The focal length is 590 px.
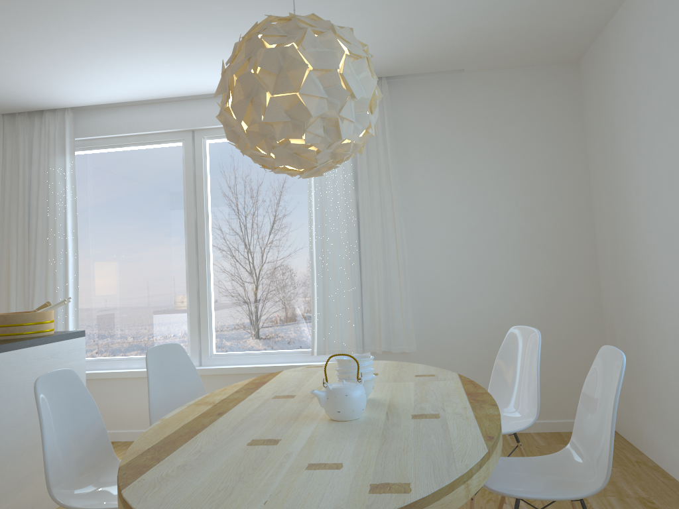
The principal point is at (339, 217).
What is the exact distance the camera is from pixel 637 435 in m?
3.72

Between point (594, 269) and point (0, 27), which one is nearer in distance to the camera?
point (0, 27)

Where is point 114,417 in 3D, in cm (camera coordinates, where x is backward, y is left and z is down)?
(-465, 178, 158)

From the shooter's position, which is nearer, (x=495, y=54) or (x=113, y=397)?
(x=495, y=54)

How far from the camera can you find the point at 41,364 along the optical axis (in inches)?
127

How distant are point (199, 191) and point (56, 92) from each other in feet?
4.25

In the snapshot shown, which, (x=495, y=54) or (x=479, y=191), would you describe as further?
(x=479, y=191)

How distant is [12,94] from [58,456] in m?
3.30

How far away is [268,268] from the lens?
469 centimetres

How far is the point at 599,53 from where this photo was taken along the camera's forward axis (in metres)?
3.96

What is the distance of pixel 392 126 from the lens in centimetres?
450

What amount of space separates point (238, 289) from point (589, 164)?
2.86 meters

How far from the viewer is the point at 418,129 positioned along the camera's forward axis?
454 centimetres

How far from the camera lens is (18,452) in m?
2.99

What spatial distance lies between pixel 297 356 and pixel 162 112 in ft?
7.45

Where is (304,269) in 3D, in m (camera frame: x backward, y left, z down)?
(-4.65, 0.28, 0.41)

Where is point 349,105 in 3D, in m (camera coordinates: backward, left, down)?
(-2.07, -0.03, -0.40)

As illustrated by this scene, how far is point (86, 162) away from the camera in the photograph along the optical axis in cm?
498

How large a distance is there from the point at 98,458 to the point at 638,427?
10.4ft

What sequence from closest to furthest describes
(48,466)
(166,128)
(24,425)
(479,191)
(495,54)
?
(48,466), (24,425), (495,54), (479,191), (166,128)

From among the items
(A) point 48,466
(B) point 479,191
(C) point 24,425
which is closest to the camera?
(A) point 48,466

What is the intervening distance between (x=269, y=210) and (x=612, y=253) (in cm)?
254

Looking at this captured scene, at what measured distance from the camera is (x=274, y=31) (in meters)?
2.08
